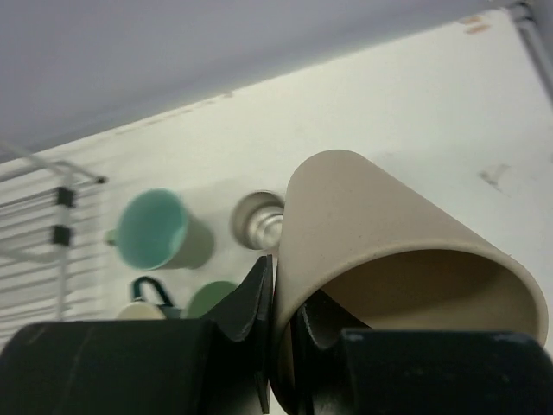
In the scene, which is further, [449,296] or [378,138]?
[378,138]

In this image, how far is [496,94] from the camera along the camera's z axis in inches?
18.23

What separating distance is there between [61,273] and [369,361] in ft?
1.897

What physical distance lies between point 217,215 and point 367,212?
1.443ft

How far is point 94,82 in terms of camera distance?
598 mm

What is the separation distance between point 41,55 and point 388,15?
557 millimetres

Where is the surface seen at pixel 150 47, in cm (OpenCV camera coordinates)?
(-21.4, -26.7, 54.3)

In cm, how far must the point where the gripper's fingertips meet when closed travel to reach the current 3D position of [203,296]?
21.7

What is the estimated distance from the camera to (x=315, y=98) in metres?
0.543

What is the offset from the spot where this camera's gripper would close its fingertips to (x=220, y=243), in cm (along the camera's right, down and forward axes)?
(-9.3, 2.8, 36.3)

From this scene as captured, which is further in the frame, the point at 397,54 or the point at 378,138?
the point at 397,54

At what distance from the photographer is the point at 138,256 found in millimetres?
448

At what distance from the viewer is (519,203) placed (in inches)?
16.29

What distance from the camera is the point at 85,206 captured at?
0.615 metres

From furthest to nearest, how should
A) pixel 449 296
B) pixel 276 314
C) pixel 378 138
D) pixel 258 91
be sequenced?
pixel 258 91 → pixel 378 138 → pixel 449 296 → pixel 276 314

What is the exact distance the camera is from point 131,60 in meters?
0.564

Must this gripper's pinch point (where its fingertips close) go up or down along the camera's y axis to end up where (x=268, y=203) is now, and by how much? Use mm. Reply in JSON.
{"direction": "up", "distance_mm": 30}

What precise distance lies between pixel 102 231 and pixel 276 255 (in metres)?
0.343

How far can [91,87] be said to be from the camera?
0.609m

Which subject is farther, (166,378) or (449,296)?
(449,296)

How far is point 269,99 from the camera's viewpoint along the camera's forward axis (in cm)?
56.8

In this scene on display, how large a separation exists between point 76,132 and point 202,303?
0.549m

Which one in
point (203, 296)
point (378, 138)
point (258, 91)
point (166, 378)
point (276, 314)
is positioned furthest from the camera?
point (258, 91)

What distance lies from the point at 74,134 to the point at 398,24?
64.9 cm

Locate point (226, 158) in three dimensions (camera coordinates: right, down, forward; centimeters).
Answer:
(-9.2, -8.9, 55.6)

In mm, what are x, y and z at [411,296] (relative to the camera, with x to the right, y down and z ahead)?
(56, 37, 149)

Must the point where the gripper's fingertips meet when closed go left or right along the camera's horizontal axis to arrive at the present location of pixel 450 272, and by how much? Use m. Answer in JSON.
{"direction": "right", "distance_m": 0.070}
